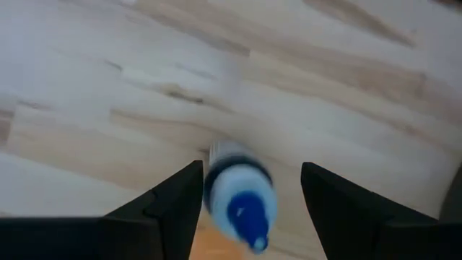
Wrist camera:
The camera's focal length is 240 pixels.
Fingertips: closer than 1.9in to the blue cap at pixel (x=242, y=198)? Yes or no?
yes

